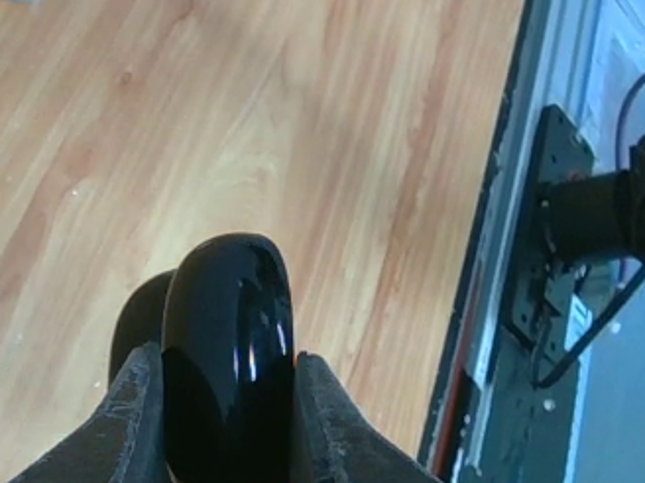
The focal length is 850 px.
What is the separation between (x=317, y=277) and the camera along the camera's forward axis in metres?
0.46

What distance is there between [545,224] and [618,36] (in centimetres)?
28.2

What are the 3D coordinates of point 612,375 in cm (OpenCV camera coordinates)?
(22.8, 10.7, 69.2)

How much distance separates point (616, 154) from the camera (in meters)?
0.77

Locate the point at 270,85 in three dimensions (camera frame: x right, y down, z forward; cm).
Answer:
(-2.9, -8.4, 46.3)

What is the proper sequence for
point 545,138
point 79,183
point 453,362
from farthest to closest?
point 545,138 > point 453,362 > point 79,183

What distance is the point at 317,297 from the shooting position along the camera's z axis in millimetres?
460

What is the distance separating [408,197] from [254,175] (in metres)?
0.13

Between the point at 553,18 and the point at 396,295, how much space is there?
13.36 inches

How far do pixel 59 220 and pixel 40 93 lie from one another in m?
0.06

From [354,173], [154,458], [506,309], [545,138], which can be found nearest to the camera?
[154,458]

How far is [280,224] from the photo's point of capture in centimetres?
44.9

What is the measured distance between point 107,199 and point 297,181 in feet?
0.41

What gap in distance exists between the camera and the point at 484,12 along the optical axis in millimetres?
647

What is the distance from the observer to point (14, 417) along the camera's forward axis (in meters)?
0.32

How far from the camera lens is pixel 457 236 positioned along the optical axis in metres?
0.57

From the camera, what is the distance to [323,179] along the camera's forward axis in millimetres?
481

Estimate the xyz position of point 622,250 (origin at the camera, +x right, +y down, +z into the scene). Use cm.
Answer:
(20.3, 0.7, 60.1)

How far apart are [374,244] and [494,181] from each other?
0.497 ft

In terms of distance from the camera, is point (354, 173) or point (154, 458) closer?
point (154, 458)

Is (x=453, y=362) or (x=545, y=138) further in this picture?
(x=545, y=138)

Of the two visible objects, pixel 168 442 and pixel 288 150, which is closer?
pixel 168 442

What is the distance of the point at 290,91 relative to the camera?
47.3 centimetres
